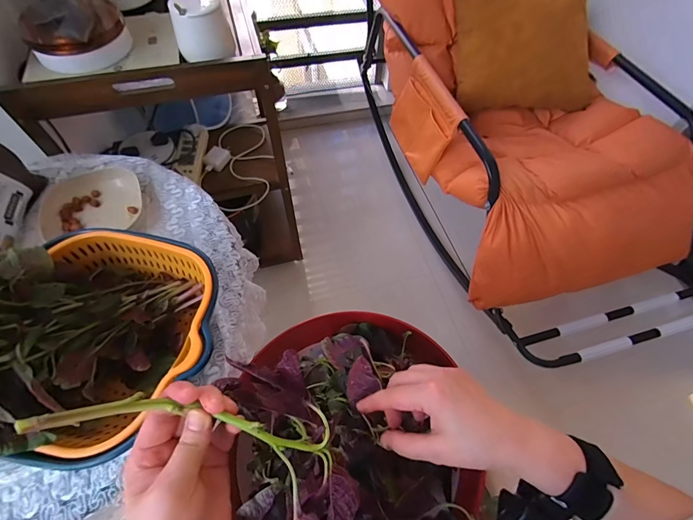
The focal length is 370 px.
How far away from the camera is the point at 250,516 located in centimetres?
40.2

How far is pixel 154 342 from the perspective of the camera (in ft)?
1.466

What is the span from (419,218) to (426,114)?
44.5 centimetres

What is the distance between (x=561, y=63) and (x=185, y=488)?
3.822 ft

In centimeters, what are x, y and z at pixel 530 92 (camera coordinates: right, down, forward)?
(51.2, -46.6, 98.7)

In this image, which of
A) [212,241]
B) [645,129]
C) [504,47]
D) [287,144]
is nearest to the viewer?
[212,241]

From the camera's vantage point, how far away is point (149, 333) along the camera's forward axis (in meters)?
0.446

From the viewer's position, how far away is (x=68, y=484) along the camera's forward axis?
0.424 m

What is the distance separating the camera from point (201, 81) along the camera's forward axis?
0.634 metres

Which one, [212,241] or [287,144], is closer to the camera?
[212,241]

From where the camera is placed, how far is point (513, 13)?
0.995 metres

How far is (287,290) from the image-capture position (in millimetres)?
1212

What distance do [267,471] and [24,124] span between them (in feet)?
2.184

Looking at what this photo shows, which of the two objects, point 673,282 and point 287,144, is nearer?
point 673,282

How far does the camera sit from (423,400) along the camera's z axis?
32.3cm

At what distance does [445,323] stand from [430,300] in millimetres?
91

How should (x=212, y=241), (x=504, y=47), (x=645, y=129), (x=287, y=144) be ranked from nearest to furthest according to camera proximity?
(x=212, y=241) → (x=645, y=129) → (x=504, y=47) → (x=287, y=144)

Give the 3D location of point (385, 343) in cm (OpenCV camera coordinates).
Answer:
(5.9, 12.3, 54.3)

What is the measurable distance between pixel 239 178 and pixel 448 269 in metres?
0.690

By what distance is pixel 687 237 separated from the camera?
0.968 metres

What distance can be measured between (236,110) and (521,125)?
34.94 inches

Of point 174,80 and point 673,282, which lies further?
point 673,282

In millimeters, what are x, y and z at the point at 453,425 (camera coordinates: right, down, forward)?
(92, 142, 311)
